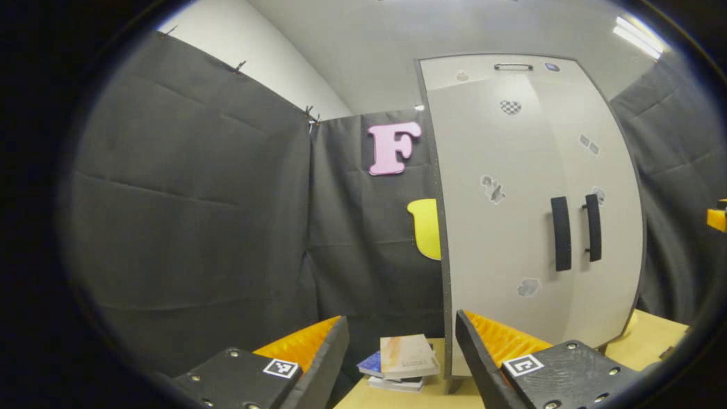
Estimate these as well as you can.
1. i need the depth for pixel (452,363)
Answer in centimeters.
37.6 centimeters.
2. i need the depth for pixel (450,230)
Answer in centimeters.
42.4 centimeters.
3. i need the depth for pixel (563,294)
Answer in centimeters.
24.8 centimeters.
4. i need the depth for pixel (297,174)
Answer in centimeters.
126.5 centimeters.
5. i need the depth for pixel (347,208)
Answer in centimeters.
125.6 centimeters.
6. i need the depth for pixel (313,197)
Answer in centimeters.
129.7 centimeters.
